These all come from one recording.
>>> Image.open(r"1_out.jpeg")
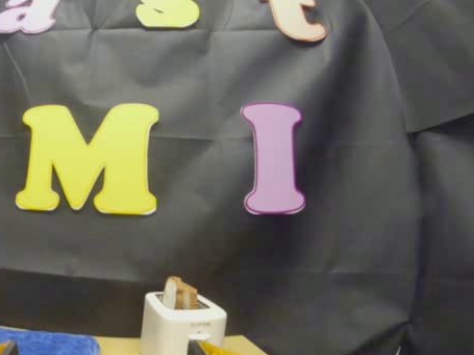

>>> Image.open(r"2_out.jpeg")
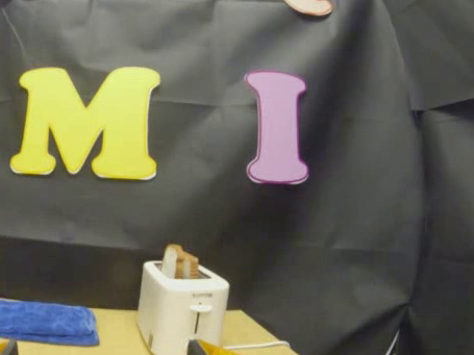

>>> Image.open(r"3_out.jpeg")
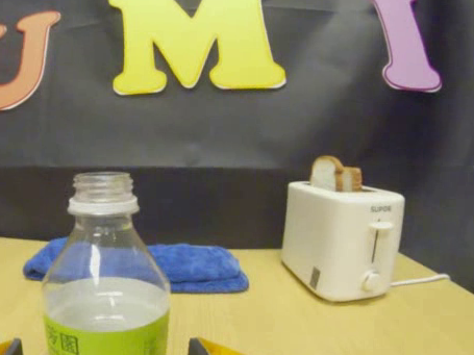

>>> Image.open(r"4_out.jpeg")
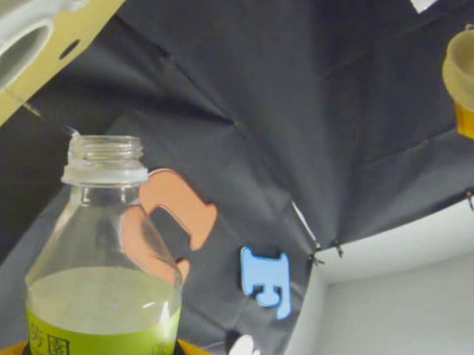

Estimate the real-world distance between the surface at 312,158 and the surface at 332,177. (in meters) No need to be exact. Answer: 0.15
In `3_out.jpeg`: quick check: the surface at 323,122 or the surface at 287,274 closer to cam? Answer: surface at 287,274
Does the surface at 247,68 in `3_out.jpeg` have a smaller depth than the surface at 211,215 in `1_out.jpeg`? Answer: Yes
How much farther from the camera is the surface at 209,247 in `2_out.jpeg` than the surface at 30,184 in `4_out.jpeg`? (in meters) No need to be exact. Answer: 0.15
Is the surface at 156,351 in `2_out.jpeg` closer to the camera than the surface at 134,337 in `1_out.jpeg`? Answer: Yes
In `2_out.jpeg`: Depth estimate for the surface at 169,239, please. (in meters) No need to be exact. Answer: 0.73
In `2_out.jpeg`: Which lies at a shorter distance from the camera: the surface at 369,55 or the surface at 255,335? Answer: surface at 255,335
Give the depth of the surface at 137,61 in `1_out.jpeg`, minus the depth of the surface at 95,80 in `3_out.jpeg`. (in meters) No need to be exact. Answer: 0.21
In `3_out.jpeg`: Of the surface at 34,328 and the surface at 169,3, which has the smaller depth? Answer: surface at 34,328
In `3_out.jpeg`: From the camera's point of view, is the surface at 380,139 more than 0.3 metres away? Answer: Yes
